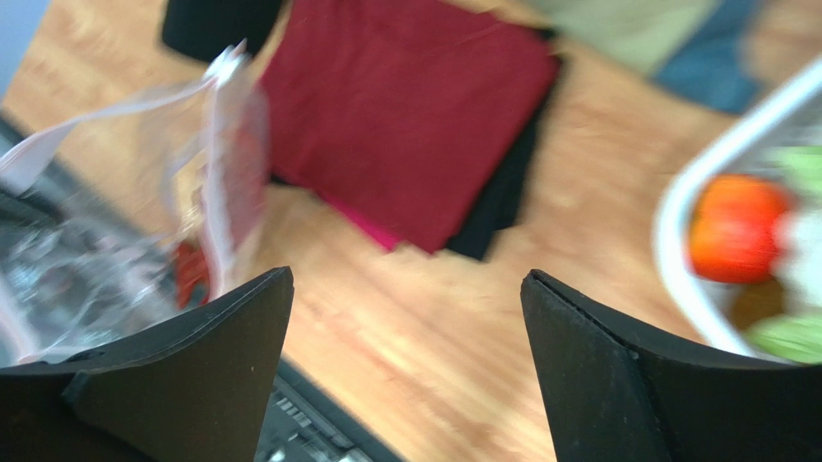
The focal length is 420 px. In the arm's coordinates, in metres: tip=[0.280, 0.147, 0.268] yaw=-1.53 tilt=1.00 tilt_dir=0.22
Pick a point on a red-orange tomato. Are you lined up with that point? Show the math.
Red-orange tomato: pixel (743, 204)
Spot straight below the gripper: (480, 270)
Error right in the picture ≈ 0.184 m
Error up in the picture ≈ 0.044 m
Picture right, in the arm's axes = (cos(yaw), sin(yaw)) = (cos(-1.53), sin(-1.53)) = (0.041, -0.999)
Picture up, in the arm's axes = (-sin(yaw), cos(yaw)) = (0.999, 0.041)
Move = error right × picture right + error up × picture up = 0.184 × (0.041, -0.999) + 0.044 × (0.999, 0.041) = (0.051, -0.182) m
Target = tip + move = (0.280, 0.147) + (0.051, -0.182) = (0.331, -0.035) m
Distance to move = √(0.051² + (-0.182)²) = 0.189 m
Lined up (within 0.02 m)? 0.189 ≥ 0.02, so no
